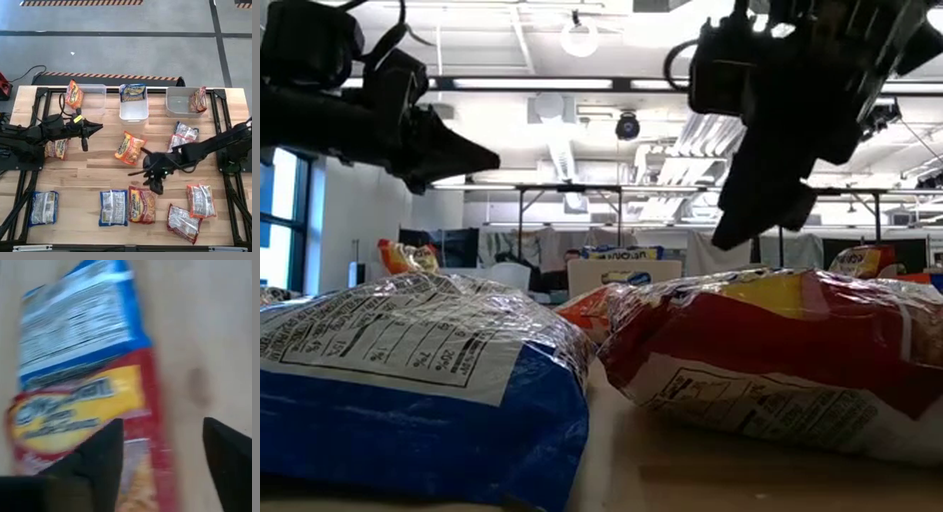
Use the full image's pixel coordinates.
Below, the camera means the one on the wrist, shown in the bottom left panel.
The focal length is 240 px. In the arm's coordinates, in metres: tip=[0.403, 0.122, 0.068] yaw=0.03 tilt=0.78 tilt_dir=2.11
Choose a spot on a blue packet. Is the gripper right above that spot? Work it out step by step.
Blue packet: pixel (80, 320)
Where the gripper would land: (202, 439)
Error right in the picture ~ -0.085 m
Error up in the picture ~ 0.098 m
Picture right, in the arm's axes = (cos(yaw), sin(yaw)) = (cos(0.03), sin(0.03)) = (1.000, 0.030)
Picture up, in the arm's axes = (-sin(yaw), cos(yaw)) = (-0.030, 1.000)
Move = error right * picture right + error up * picture up = -0.085 * (1.000, 0.030) + 0.098 * (-0.030, 1.000) = (-0.088, 0.095) m
Target = tip + move = (0.403, 0.122) + (-0.088, 0.095) = (0.315, 0.217) m
Length of the move = sqrt((-0.088)**2 + 0.095**2) = 0.129 m
Lined up (within 0.02 m)? 0.129 >= 0.02, so no
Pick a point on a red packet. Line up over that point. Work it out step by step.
Red packet: pixel (80, 413)
Where the gripper would land: (202, 439)
Error right in the picture ~ -0.077 m
Error up in the picture ~ 0.018 m
Picture right, in the arm's axes = (cos(yaw), sin(yaw)) = (cos(0.03), sin(0.03)) = (1.000, 0.030)
Picture up, in the arm's axes = (-sin(yaw), cos(yaw)) = (-0.030, 1.000)
Move = error right * picture right + error up * picture up = -0.077 * (1.000, 0.030) + 0.018 * (-0.030, 1.000) = (-0.078, 0.016) m
Target = tip + move = (0.403, 0.122) + (-0.078, 0.016) = (0.325, 0.138) m
Length of the move = sqrt((-0.078)**2 + 0.016**2) = 0.080 m
Lined up already (within 0.02 m)? 0.080 >= 0.02, so no
